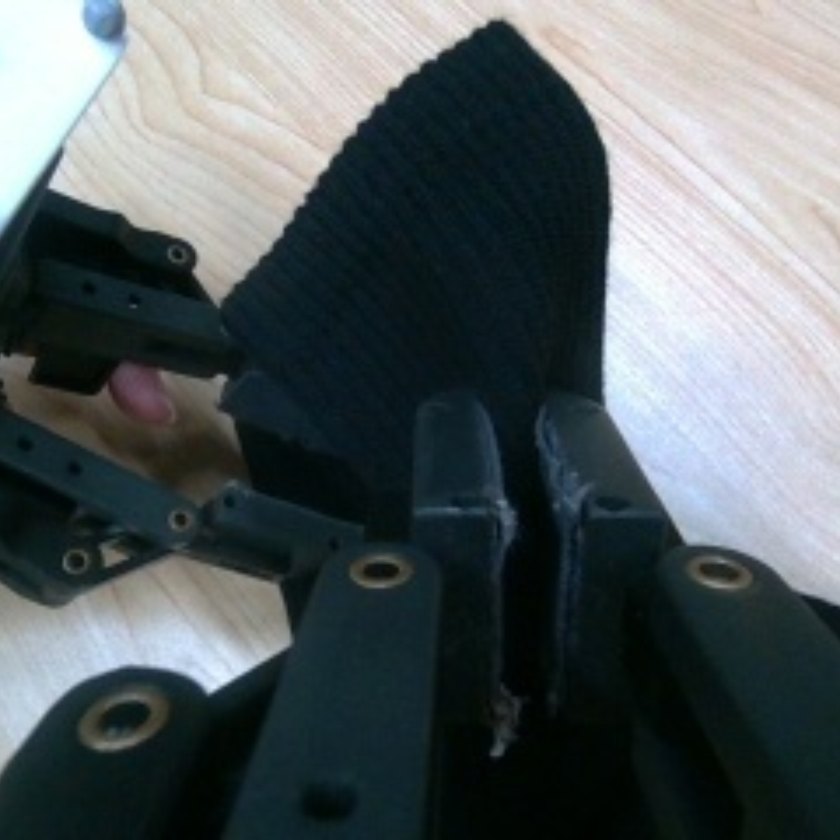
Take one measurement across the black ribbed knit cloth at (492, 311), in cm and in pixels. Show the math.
Actual size ≈ 5.1 cm
Opposite edges: (320, 182), (597, 391)
Apparent size = √((597 − 320)² + (391 − 182)²) = 347 px
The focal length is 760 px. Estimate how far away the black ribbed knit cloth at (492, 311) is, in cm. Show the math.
Distance = focal length × actual size / apparent size = 760 × 5.1 / 347 = 11.2 cm
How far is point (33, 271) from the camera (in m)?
0.166
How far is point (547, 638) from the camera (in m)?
0.086
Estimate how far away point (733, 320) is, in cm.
22.1
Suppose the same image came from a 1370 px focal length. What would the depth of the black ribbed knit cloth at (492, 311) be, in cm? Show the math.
Distance = focal length × actual size / apparent size = 1370 × 5.1 / 347 = 20.1 cm
